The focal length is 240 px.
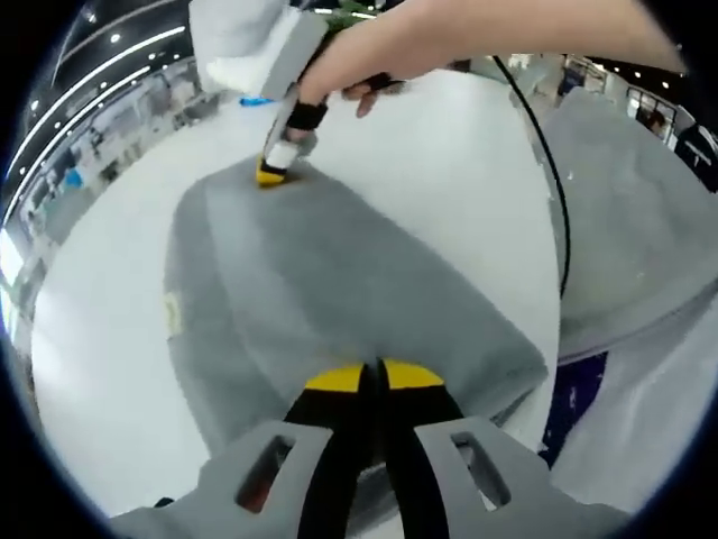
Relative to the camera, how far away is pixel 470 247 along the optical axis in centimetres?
17.8

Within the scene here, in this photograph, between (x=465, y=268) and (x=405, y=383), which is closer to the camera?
(x=405, y=383)

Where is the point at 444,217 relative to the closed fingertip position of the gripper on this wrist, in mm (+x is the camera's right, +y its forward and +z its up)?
(69, 75, 90)

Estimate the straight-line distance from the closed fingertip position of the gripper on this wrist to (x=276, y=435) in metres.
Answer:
0.076

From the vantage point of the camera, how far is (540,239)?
0.173m

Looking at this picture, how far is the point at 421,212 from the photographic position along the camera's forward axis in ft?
0.665

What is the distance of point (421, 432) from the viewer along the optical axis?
5.6 centimetres

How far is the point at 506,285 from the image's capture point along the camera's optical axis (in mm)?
153

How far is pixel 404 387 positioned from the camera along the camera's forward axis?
82 mm

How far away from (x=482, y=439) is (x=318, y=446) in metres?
0.046

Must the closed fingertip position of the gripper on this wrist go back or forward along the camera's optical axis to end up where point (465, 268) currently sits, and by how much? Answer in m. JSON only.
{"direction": "forward", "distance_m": 0.042}

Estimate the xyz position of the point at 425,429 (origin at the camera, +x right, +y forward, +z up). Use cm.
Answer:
(1.7, 5.8, -5.0)

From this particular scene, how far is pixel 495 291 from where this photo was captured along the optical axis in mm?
151

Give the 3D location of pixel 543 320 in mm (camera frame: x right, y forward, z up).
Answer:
(122, 131, -40)

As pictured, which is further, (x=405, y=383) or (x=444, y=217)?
(x=444, y=217)

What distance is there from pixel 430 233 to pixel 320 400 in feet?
0.503

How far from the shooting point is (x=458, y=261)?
17.2cm

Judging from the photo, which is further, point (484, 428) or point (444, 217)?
point (444, 217)

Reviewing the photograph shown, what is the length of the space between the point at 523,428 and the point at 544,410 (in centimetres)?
1.8

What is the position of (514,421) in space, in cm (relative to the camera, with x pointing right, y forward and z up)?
(8.5, 9.6, -9.2)

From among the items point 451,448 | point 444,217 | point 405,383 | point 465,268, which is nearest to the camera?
point 451,448

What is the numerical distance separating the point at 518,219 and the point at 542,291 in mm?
79

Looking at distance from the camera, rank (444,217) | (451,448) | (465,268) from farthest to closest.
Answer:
(444,217), (465,268), (451,448)

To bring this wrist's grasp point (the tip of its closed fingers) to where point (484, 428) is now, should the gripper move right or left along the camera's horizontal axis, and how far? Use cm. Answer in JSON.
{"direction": "right", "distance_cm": 3.7}

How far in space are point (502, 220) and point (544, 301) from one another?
8.6 cm

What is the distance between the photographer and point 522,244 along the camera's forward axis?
0.568 feet

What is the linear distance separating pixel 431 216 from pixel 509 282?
8.8cm
